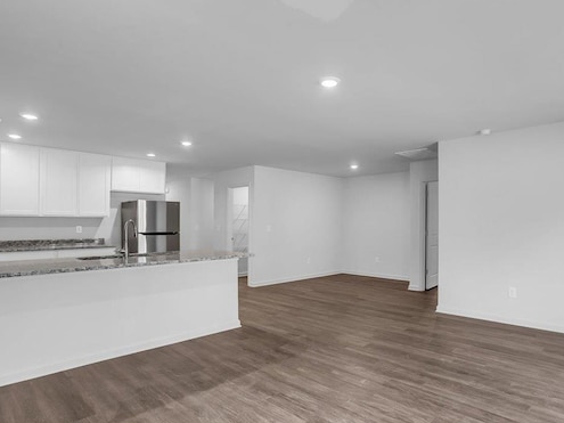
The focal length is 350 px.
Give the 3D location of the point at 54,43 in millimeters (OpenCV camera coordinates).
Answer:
(-1437, -1058, 2335)

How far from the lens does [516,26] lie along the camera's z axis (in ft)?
6.54

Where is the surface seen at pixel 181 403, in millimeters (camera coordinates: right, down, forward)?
(-688, 1324, 2403)

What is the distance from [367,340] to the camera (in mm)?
3627

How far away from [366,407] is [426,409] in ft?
1.30

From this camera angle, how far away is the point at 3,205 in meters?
4.99

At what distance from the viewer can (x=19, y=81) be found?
2.92 meters

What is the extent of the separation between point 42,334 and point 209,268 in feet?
5.23

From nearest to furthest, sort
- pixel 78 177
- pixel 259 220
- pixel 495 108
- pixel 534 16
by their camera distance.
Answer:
pixel 534 16 → pixel 495 108 → pixel 78 177 → pixel 259 220

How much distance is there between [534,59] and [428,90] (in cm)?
77

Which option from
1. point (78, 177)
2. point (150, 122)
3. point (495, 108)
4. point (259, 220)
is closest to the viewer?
point (495, 108)

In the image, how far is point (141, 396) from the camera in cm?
252

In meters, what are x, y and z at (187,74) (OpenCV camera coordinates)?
(-0.72, -1.05, 2.76)

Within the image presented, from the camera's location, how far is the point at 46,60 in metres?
2.57

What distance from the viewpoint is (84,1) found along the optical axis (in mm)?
1896

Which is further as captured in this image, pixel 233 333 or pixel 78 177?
pixel 78 177

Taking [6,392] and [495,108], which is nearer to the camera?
[6,392]

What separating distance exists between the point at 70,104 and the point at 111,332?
7.14ft

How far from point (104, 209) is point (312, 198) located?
4154 millimetres

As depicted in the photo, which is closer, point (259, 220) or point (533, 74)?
point (533, 74)

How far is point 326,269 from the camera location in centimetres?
818

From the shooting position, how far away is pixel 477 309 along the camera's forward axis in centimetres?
433

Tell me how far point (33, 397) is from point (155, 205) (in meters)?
4.02
